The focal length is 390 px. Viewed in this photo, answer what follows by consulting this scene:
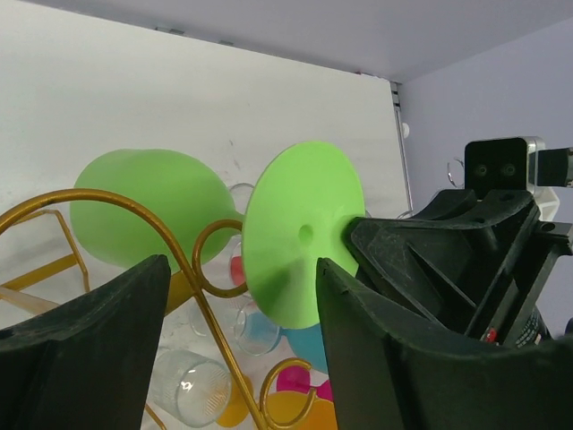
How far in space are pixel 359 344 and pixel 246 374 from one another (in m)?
0.53

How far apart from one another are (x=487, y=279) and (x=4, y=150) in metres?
0.45

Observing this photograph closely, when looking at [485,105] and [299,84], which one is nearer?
[299,84]

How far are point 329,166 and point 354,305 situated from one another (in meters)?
0.08

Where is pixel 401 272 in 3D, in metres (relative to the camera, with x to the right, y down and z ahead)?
(0.054, 0.027, 0.188)

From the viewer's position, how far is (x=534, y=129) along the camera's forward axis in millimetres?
810

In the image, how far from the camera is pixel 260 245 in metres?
0.14

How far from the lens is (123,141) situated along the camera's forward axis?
47.4cm

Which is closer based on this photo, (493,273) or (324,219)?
(324,219)

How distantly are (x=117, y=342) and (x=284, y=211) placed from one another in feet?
0.24

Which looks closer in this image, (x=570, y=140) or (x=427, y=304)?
(x=427, y=304)

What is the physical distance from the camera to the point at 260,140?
24.93 inches

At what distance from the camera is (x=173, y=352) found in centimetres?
43.7

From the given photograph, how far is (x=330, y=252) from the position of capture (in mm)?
170

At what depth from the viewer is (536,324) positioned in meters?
0.23

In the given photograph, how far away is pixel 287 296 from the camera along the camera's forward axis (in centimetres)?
15.0

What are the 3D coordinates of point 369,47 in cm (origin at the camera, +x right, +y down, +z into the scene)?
(15.3, -31.3, 73.7)

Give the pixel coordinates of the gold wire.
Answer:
(198, 292)
